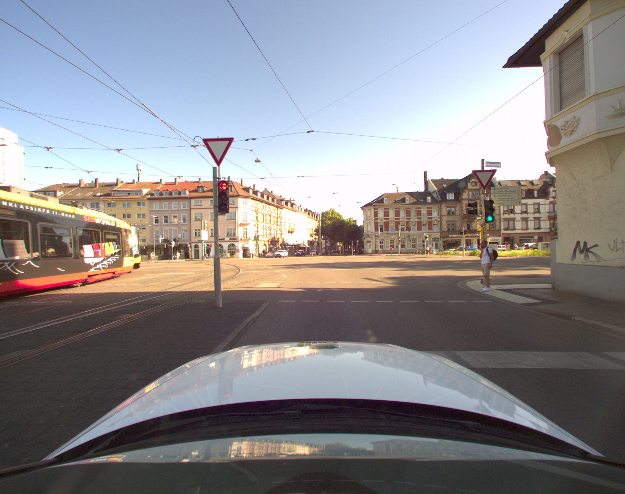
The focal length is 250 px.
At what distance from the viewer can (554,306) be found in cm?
591

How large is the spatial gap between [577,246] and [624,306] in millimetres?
1990

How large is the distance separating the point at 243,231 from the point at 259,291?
5244 centimetres

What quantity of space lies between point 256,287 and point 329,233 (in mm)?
59188

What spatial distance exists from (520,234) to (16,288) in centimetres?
7482

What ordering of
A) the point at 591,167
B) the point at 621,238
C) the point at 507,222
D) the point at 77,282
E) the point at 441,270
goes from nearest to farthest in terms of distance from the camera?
the point at 621,238, the point at 591,167, the point at 77,282, the point at 441,270, the point at 507,222

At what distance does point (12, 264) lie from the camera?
7425 millimetres

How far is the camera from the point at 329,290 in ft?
28.8

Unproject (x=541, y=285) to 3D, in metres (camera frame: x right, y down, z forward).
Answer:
(7.88, 1.30, 8.49)

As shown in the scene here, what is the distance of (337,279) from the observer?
11.4 meters

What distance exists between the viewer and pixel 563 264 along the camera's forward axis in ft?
23.9

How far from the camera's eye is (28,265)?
26.1 feet

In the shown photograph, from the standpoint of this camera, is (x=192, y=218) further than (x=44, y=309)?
Yes

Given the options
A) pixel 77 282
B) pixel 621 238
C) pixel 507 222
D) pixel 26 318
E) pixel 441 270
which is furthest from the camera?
pixel 507 222

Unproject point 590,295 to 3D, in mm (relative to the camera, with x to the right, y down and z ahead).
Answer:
(7361, 1272, 6530)

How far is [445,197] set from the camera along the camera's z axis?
5744 centimetres

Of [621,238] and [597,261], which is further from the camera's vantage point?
[597,261]

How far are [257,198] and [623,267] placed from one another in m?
60.7

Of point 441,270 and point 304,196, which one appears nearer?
point 441,270

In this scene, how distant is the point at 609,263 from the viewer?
617cm

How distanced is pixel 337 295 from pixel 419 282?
472cm

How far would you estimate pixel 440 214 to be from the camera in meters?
57.1

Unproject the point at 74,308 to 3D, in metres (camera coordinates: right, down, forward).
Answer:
(-5.98, 1.53, 6.29)
